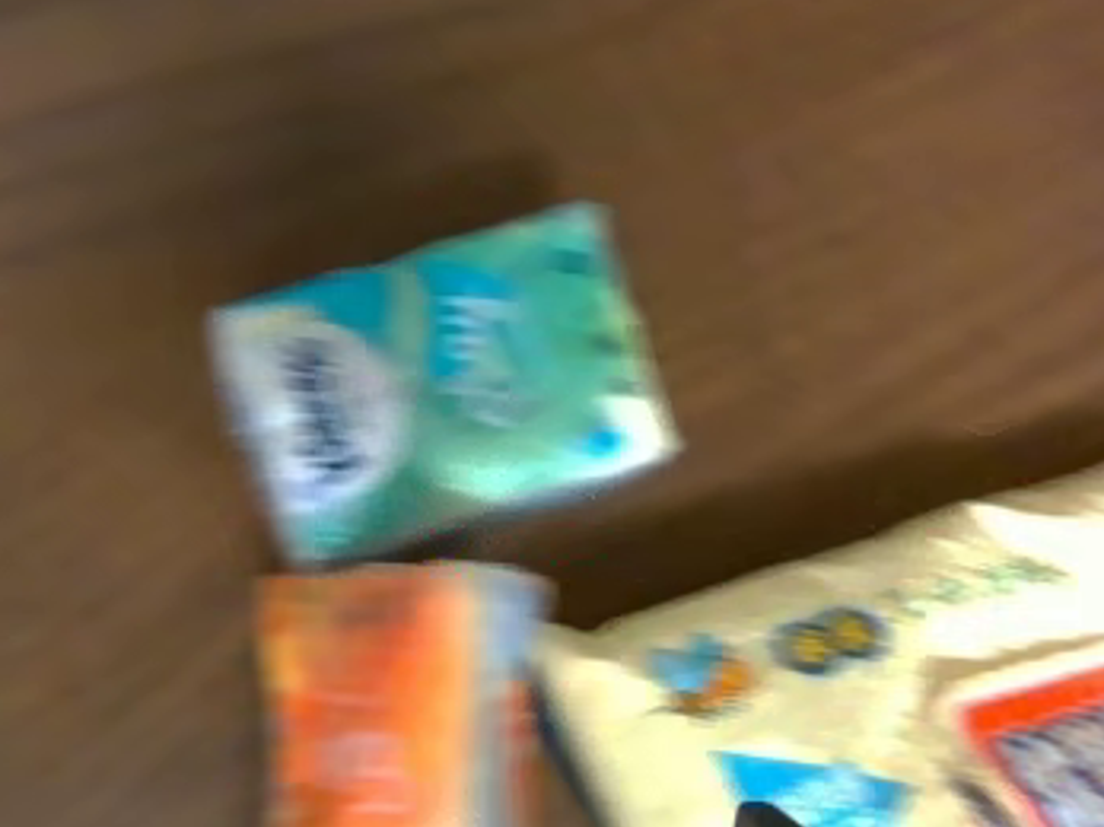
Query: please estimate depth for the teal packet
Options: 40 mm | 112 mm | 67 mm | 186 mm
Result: 186 mm
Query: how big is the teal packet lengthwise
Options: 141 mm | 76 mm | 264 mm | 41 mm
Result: 76 mm
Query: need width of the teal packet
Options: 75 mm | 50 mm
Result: 50 mm
